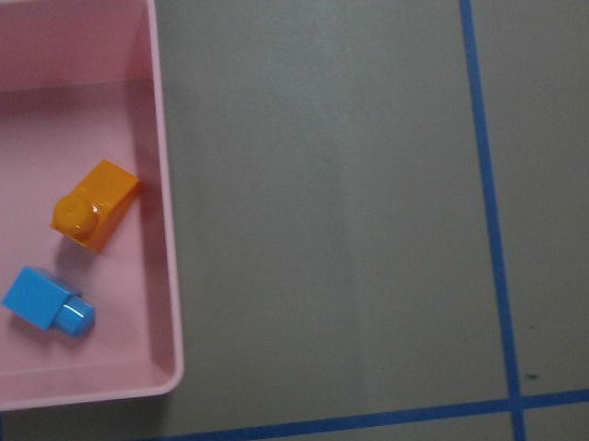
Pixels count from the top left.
[request] How wide is the orange block, so I know how far to open the claw?
[reply] 0.038 m or so.
[request] Report the depth value at the orange block.
[reply] Roughly 0.327 m from the viewpoint.
